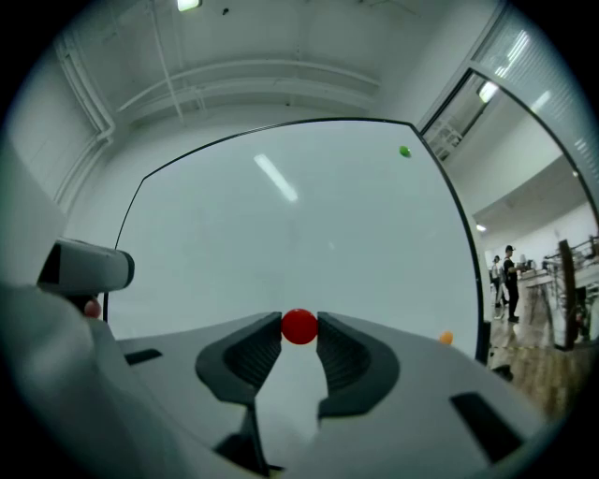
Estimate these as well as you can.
Q1. Tell me how far into the scene the green magnet at [404, 151] sits, measured from the camera. In centimeters, please.
A1. ~26.3 cm

Q2. What's the z-distance of the red magnet at [299, 327] from the camera in centimeters?
A2. ~9.7 cm

Q3. Give the depth of the surface at [270, 211] relative to the camera. In centimeters, please.
A3. ~25.9 cm

Q4. how far apart the green magnet at [404, 151] and the whiteboard at [280, 233]
In centimeters, please.
A4. ~35.4 cm

Q5. Estimate the camera's range to the surface at [291, 155]. In centimeters, please.
A5. ~30.4 cm

